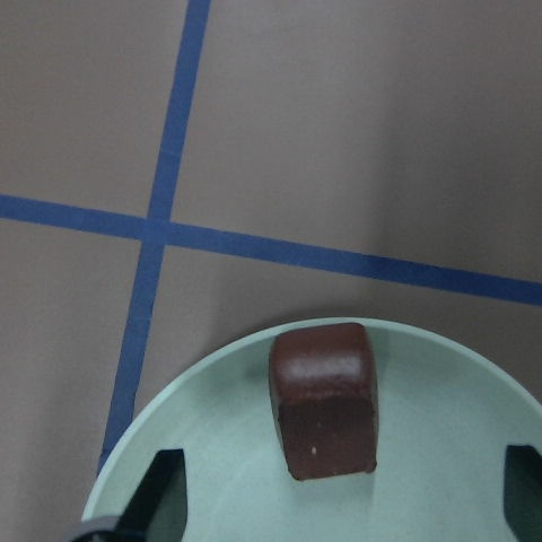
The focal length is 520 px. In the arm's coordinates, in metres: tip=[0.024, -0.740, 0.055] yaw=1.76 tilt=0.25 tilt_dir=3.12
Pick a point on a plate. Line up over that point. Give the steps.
Plate: at (452, 409)
Going straight down, the gripper lands at: (336, 451)
Error right in the image ≈ 0.050 m
Error up in the image ≈ 0.008 m
Image right, in the arm's axes = (cos(yaw), sin(yaw)) = (cos(1.76), sin(1.76)) = (-0.188, 0.982)
Image up, in the arm's axes = (-sin(yaw), cos(yaw)) = (-0.982, -0.188)
Move = error right × image right + error up × image up = 0.050 × (-0.188, 0.982) + 0.008 × (-0.982, -0.188) = (-0.017, 0.048) m
Target = tip + move = (0.024, -0.740) + (-0.017, 0.048) = (0.007, -0.692) m
Distance to move = √((-0.017)² + 0.048²) = 0.051 m
Lined up to begin with (within 0.02 m)? 0.051 ≥ 0.02, so no
